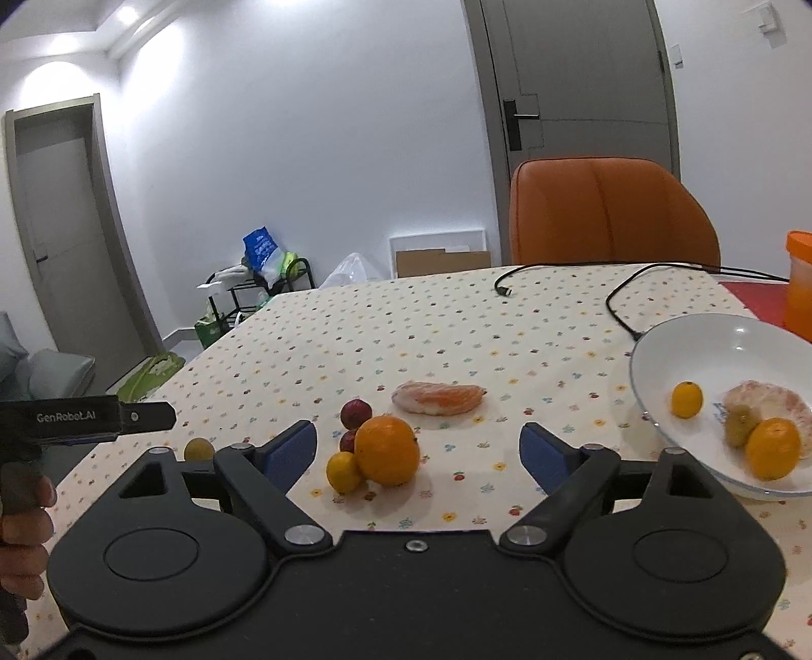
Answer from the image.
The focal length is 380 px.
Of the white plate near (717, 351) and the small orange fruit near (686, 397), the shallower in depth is the small orange fruit.
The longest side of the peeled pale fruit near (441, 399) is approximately 6.9 centimetres.
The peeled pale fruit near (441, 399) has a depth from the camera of 27.9 centimetres.
